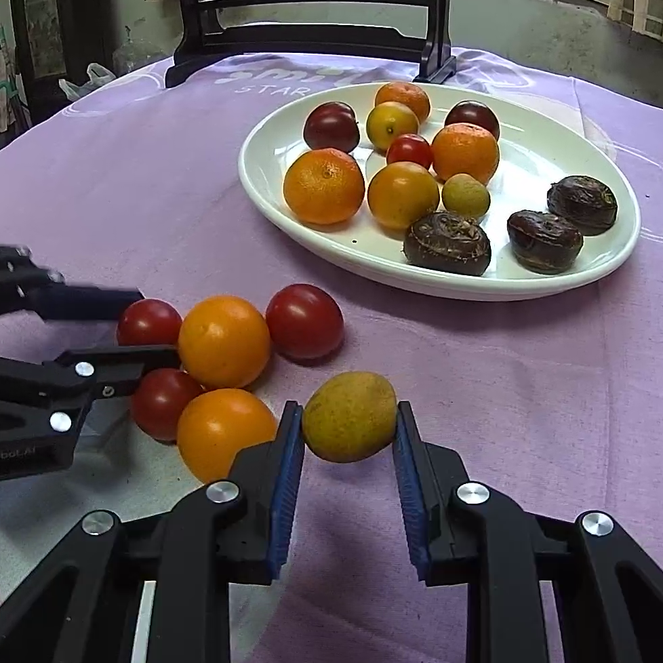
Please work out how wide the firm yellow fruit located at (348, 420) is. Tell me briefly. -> I'd estimate 2.5cm.
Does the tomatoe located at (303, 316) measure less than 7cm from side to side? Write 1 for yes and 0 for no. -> 1
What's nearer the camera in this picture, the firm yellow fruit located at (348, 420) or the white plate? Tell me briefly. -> The firm yellow fruit, it seems.
